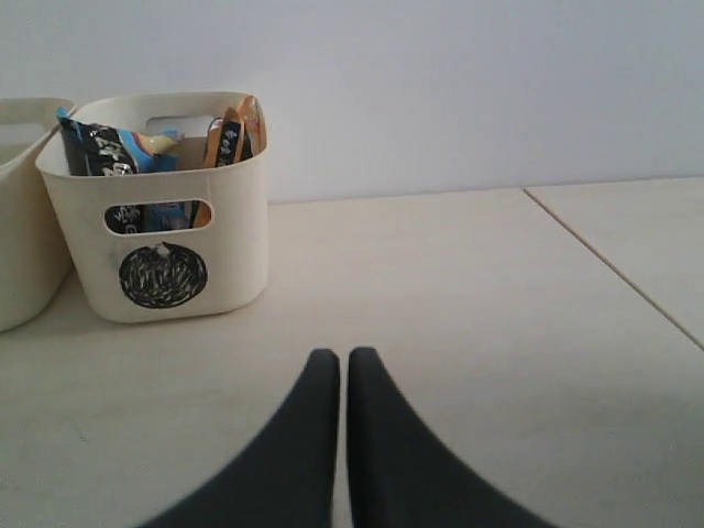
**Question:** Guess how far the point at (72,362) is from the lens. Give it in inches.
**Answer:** 16.9 in from the camera.

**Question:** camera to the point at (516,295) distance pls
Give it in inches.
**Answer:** 20.1 in, roughly.

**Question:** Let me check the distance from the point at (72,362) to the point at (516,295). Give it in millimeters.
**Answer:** approx 385 mm

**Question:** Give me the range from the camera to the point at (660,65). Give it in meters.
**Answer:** 0.680 m, roughly.

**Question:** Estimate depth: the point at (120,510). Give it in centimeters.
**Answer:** It's 31.5 cm away.

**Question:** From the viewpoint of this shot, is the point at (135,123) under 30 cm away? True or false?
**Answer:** false

